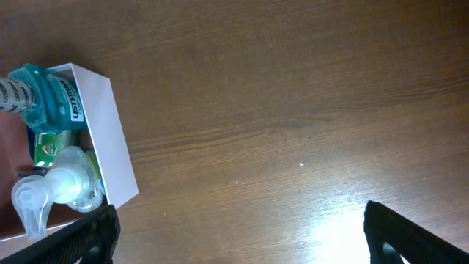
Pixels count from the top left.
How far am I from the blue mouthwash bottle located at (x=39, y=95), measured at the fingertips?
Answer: About 26 centimeters.
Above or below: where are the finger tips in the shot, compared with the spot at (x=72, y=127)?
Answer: Below.
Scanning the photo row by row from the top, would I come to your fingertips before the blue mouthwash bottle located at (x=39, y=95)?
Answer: No.
